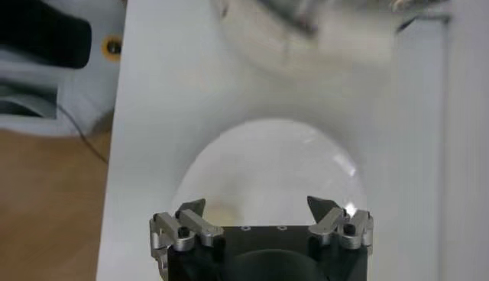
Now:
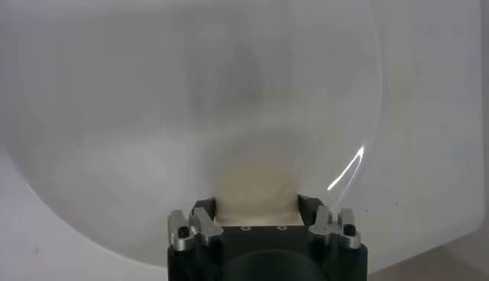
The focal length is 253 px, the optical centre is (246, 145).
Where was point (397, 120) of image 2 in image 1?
[373, 258]
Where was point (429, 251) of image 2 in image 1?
out of view
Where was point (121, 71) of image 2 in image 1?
[228, 204]
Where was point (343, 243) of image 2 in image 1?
on the gripper
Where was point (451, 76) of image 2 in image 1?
[413, 237]
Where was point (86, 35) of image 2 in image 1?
[218, 185]
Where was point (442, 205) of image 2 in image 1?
out of view
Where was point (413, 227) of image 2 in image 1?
out of view
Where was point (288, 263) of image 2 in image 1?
on the gripper
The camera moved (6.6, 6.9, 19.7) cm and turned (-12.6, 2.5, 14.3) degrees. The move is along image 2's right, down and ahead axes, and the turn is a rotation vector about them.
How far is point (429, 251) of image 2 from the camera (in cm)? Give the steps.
Match in image 1: out of view, so can't triangulate
Depth by eye ≈ 32.6 cm
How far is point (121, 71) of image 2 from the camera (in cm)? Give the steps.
Match in image 1: (228, 204)
Lens distortion: small
Corrected for the turn = (228, 204) rotated by (12.6, -2.5, -14.3) degrees = (226, 152)
Shift in x = 226 − 121 = 105 px
Pixels from centre = 226 − 246 = -20 px
Depth = (focal length × move right − pixels from centre × move ahead) ÷ shift = (253 × 6.6 − (-20) × 19.7) ÷ 105 = (1669.8 − (-394)) ÷ 105 = 2063.8 ÷ 105 = 19.7 cm
